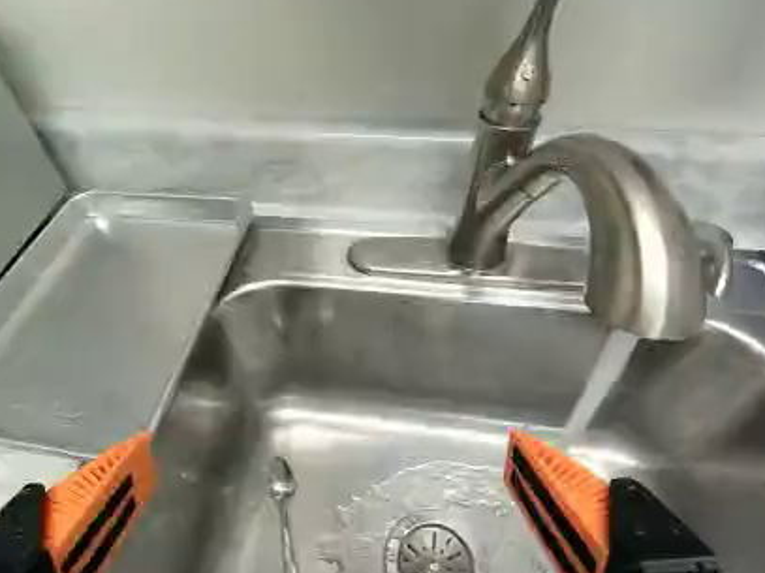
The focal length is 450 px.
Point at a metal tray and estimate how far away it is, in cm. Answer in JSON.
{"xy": [68, 357], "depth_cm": 43.3}
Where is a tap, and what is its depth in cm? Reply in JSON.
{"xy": [656, 263], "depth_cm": 20.5}
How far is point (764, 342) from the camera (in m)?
0.395
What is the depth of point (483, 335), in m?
0.472
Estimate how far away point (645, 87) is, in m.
0.408
